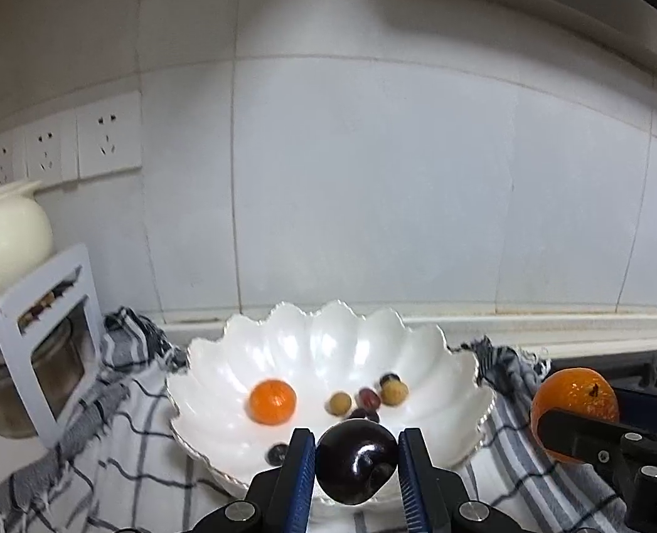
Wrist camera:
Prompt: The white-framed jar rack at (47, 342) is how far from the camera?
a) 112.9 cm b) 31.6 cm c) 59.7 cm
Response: b)

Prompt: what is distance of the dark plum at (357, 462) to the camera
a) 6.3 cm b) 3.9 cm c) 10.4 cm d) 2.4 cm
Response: c)

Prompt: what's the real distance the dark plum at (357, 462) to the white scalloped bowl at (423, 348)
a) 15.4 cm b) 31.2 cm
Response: b)

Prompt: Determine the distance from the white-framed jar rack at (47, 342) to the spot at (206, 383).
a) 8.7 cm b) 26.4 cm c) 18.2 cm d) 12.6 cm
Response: c)

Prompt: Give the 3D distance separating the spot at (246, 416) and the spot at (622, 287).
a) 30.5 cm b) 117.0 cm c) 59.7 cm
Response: c)

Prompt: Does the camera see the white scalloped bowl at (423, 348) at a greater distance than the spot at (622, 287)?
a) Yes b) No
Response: b)

